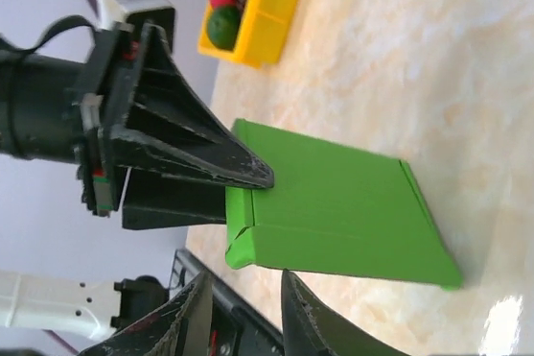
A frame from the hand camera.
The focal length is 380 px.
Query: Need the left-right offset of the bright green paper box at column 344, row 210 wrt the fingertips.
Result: right 2.1in
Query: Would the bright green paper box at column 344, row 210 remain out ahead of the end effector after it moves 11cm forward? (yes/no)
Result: no
